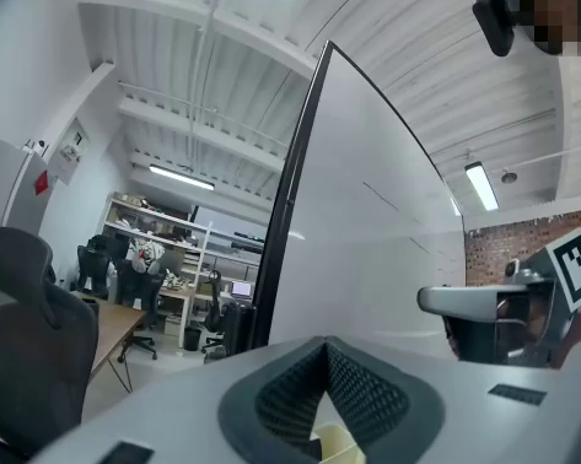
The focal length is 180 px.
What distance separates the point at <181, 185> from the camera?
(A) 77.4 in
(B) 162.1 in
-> B
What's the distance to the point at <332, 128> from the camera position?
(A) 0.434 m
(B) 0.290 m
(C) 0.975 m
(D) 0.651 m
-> B
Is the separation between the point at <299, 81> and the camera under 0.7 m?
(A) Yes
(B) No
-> B
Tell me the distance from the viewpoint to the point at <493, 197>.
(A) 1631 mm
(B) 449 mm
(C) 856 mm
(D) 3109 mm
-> A
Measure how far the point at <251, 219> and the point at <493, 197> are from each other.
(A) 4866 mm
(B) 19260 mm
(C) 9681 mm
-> A
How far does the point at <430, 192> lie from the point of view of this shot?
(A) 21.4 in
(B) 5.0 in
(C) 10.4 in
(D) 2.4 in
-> A
